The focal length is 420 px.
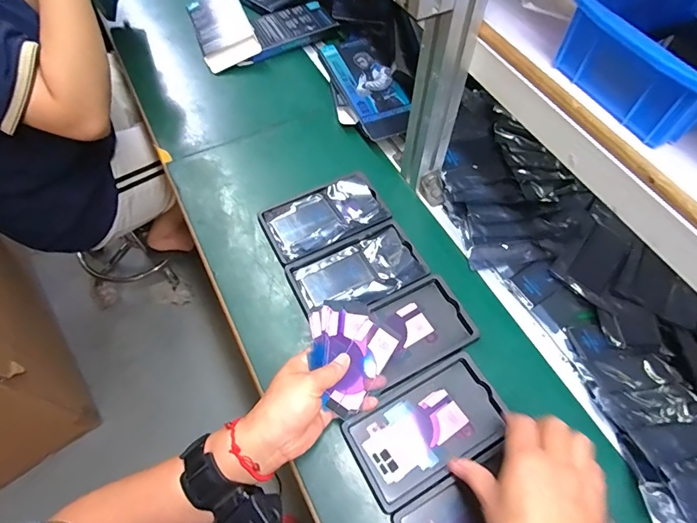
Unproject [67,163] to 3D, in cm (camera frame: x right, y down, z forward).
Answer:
(-49.6, -17.3, 74.6)

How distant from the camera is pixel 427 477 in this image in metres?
0.413

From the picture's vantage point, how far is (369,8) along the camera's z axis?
27.09 inches

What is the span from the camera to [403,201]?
62.1 centimetres

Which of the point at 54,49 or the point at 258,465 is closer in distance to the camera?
the point at 258,465

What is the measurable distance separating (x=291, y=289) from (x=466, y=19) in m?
0.340

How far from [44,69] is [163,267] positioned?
2.533ft

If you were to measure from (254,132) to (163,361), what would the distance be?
32.45 inches

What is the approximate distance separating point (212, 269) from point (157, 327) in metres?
0.822

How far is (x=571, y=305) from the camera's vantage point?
50.7 cm

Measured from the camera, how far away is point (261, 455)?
36.4 centimetres

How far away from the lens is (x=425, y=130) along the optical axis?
0.504 metres

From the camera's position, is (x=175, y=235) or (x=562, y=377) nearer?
(x=562, y=377)

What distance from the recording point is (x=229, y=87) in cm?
70.3

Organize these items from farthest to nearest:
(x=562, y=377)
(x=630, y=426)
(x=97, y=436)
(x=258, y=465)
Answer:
(x=97, y=436) > (x=562, y=377) > (x=630, y=426) > (x=258, y=465)

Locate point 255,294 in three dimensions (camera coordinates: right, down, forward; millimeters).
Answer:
(-114, 40, 517)

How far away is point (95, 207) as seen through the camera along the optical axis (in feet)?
2.727

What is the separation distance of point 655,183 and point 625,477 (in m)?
0.292

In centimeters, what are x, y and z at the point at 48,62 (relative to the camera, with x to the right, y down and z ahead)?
(-39.1, -26.0, 55.1)

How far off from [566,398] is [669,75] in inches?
13.02

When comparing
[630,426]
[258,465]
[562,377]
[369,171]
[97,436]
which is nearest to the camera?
[258,465]

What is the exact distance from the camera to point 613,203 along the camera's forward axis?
1.194 feet

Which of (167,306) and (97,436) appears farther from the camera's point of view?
(167,306)
